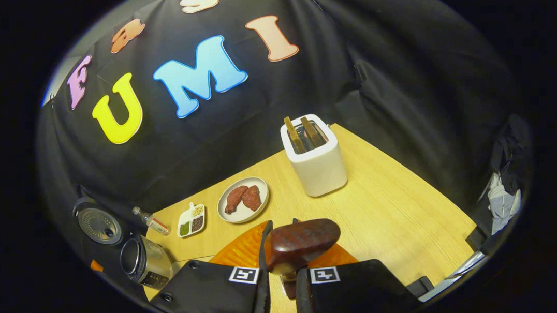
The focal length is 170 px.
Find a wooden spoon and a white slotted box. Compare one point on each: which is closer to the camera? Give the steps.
Wooden spoon: pixel (302, 240), depth ~ 6.6 cm
White slotted box: pixel (314, 163), depth ~ 36.0 cm
Comparison: 6.6 < 36.0
Closer: wooden spoon
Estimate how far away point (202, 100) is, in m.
0.629
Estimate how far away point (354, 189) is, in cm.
40.4
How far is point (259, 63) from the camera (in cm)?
64.4
